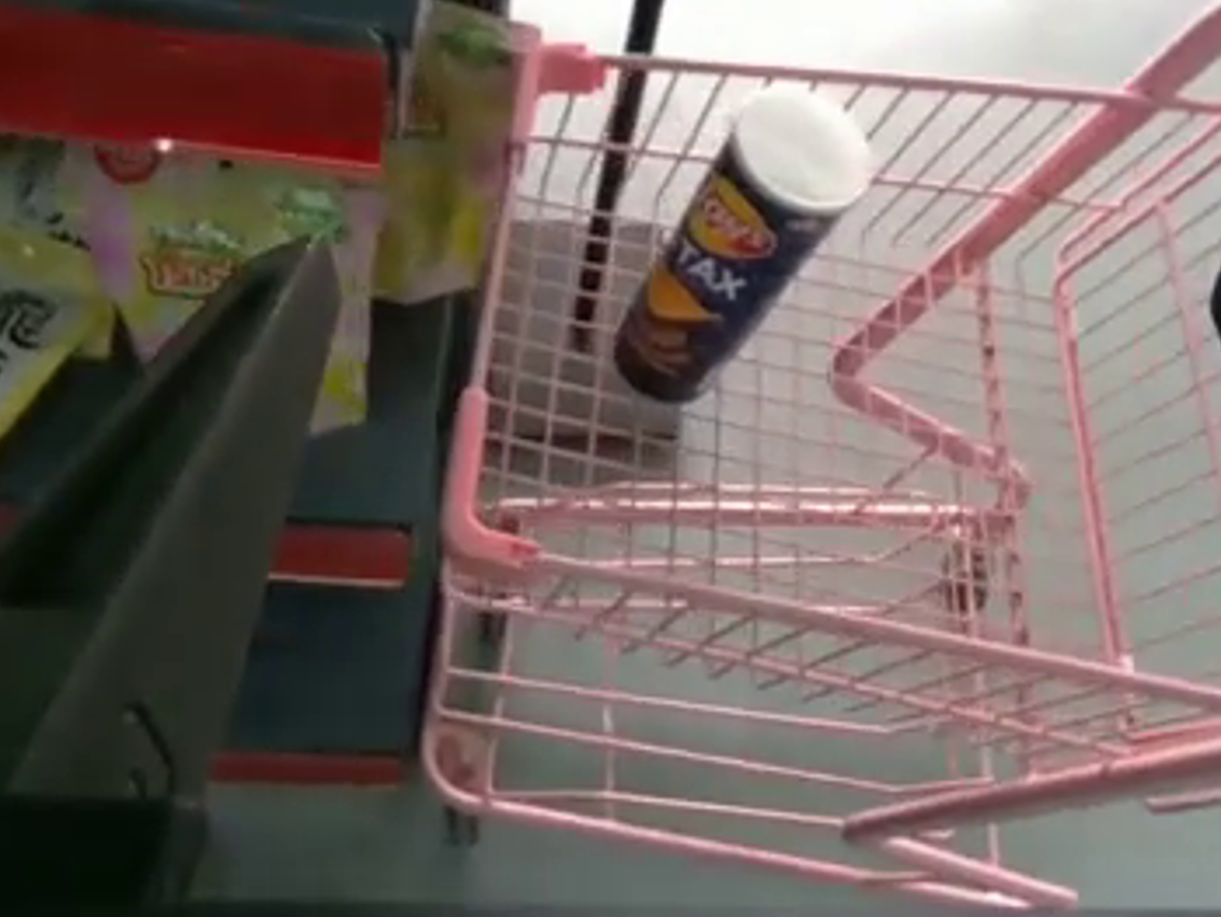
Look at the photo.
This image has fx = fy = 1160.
- the can @ (793, 172) width (centimeters): 5.9
- range to the can @ (793, 172) (centimeters): 51.9
